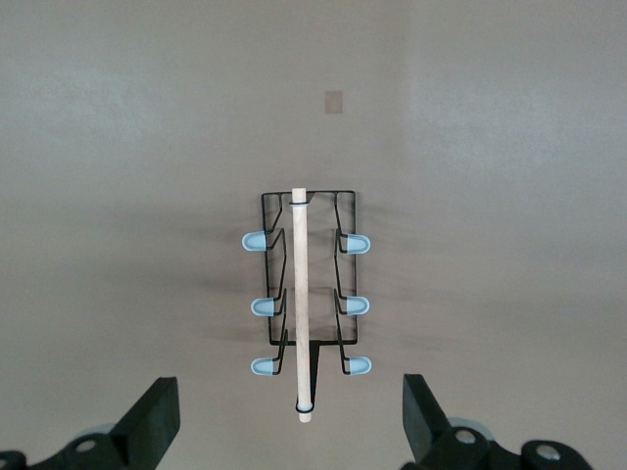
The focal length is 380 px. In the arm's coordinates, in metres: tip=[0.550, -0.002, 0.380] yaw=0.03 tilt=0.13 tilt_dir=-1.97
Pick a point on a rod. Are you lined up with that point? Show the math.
Rod: pixel (299, 193)
Spot straight below the gripper: (323, 227)
Gap right in the image ~ -0.016 m
Gap up in the image ~ 0.065 m
Image right, in the arm's axes = (cos(yaw), sin(yaw)) = (cos(0.03), sin(0.03)) = (1.000, 0.030)
Image up, in the arm's axes = (-sin(yaw), cos(yaw)) = (-0.030, 1.000)
Move = gap right * image right + gap up * image up = -0.016 * (1.000, 0.030) + 0.065 * (-0.030, 1.000) = (-0.018, 0.065) m
New position = tip + move = (0.550, -0.002) + (-0.018, 0.065) = (0.532, 0.063) m
Length of the move = sqrt((-0.018)**2 + 0.065**2) = 0.067 m
Lined up (within 0.02 m)? 0.067 >= 0.02, so no
